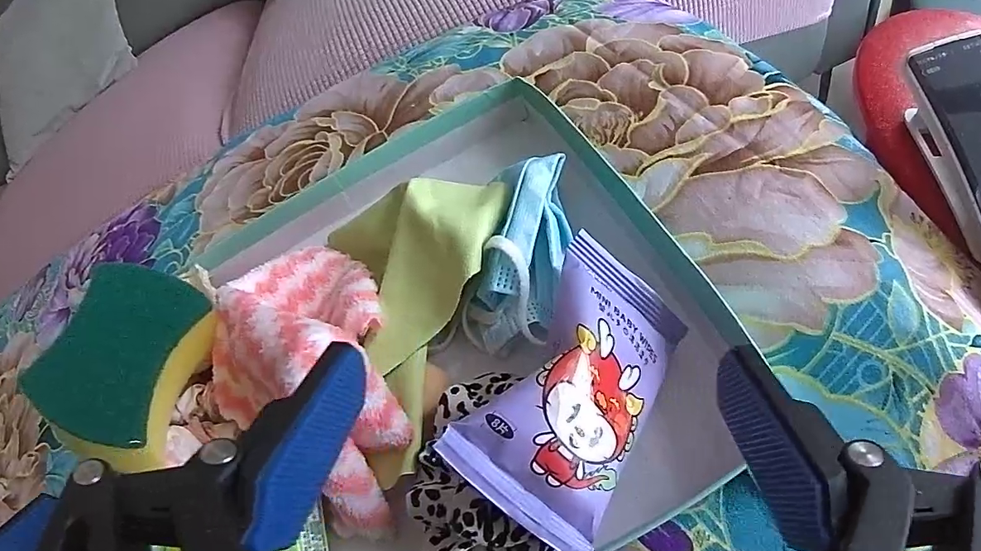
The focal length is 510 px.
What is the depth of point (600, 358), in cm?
15.2
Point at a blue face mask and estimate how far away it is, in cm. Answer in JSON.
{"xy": [511, 301], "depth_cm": 20.0}
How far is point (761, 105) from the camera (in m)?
0.27
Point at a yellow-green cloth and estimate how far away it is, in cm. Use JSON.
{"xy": [419, 238], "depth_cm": 21.6}
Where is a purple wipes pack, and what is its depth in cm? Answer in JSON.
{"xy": [548, 447], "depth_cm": 13.4}
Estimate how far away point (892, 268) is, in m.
0.18
